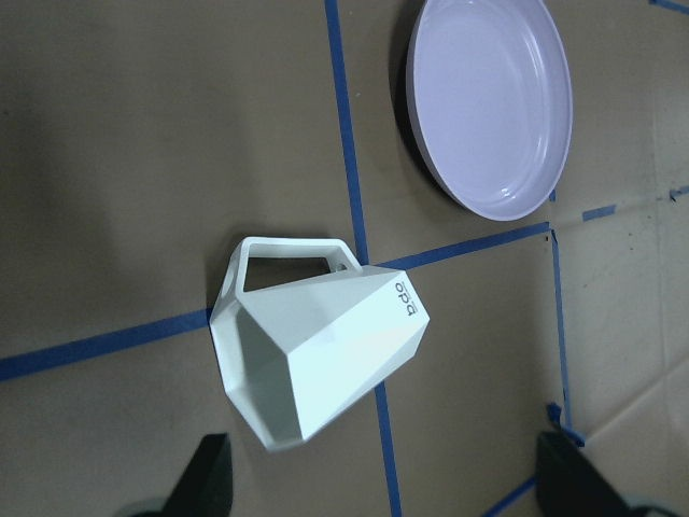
Could you work out the full three-part move from my fingertips to the plate at x=496, y=101 in metres? Answer: 0.110 right, 0.160 up and 0.279 forward
gripper-frame offset to the cup at x=322, y=350 in metres? Answer: 0.025 left, 0.005 up and 0.081 forward
